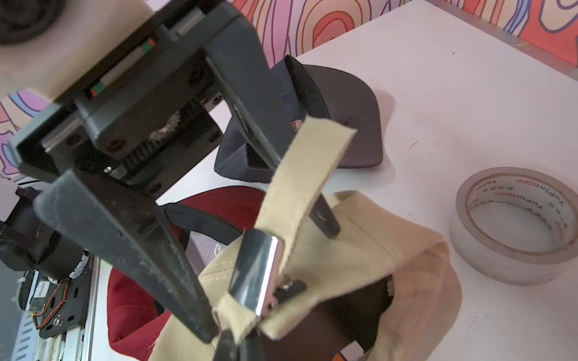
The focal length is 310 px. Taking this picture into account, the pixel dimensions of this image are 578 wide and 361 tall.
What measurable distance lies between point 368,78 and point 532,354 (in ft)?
1.314

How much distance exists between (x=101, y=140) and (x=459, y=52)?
0.582 meters

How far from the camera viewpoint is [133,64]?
115 millimetres

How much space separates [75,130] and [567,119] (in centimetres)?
53.4

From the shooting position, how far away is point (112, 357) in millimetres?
363

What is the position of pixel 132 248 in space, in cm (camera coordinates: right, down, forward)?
(-5.5, 2.2, 10.1)

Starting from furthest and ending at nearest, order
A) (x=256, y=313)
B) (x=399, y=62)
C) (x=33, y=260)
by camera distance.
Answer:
(x=399, y=62)
(x=33, y=260)
(x=256, y=313)

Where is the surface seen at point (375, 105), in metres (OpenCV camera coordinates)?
(0.120, -0.102, 0.465)

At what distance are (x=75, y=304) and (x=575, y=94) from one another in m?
0.721

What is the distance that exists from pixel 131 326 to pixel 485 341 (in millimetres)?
332

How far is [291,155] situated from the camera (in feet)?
0.351

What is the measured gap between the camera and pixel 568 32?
1.570 ft

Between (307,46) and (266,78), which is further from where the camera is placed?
(307,46)

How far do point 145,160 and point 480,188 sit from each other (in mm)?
356

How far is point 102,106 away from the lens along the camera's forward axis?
0.109 metres

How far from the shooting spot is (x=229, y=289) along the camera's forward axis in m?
0.094

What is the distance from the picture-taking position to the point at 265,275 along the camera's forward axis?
95 millimetres

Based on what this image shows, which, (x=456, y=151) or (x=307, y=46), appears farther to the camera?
(x=307, y=46)

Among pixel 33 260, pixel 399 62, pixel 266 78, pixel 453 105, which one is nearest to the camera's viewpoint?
pixel 266 78

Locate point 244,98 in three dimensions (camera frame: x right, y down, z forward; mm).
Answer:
(-18, -30, 116)

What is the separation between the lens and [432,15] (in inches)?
24.30

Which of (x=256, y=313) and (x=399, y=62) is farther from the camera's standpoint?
(x=399, y=62)

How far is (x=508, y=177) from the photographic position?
36.1 cm
